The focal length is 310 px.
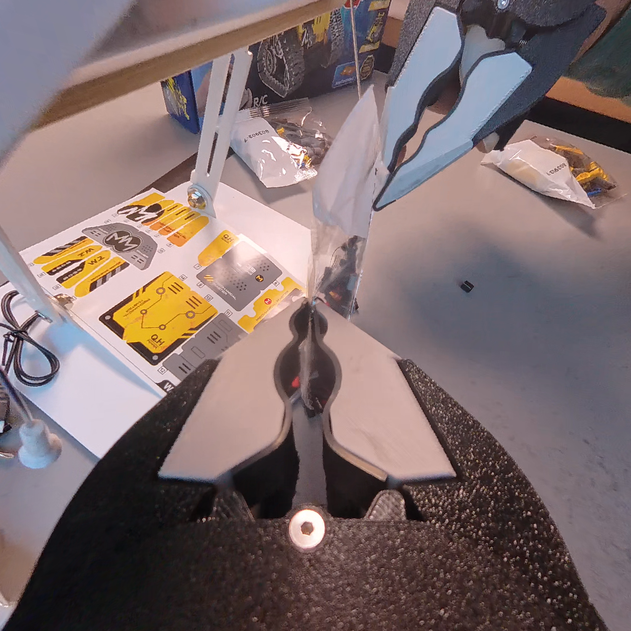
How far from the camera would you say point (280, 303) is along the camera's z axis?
233 millimetres

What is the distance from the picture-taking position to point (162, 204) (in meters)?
0.28

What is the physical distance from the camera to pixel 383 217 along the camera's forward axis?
315 mm

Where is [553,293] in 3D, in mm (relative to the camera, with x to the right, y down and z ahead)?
(216, -19, 280)

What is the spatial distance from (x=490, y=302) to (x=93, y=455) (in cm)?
30.3

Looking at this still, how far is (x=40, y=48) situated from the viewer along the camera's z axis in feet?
0.15

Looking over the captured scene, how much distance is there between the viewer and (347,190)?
4.85 inches

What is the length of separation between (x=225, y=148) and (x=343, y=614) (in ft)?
0.82

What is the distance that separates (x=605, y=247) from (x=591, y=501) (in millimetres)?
275

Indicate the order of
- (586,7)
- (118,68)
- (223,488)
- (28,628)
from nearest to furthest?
(28,628)
(223,488)
(118,68)
(586,7)

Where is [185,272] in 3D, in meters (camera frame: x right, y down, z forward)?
(-0.095, -0.031, 0.227)

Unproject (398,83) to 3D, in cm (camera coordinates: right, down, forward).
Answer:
(4.9, -13.6, 19.1)

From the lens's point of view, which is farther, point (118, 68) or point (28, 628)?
point (118, 68)

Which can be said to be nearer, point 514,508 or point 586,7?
point 514,508

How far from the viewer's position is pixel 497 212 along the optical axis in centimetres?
34.5

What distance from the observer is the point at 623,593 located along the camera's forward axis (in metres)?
0.15

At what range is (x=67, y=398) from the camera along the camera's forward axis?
17.4cm

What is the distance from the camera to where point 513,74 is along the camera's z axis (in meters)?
0.17

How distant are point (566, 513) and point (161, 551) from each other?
227 millimetres

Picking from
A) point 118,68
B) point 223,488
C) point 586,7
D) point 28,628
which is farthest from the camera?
point 586,7

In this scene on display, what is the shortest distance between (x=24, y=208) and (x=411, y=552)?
35.8 centimetres

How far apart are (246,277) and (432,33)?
0.597ft
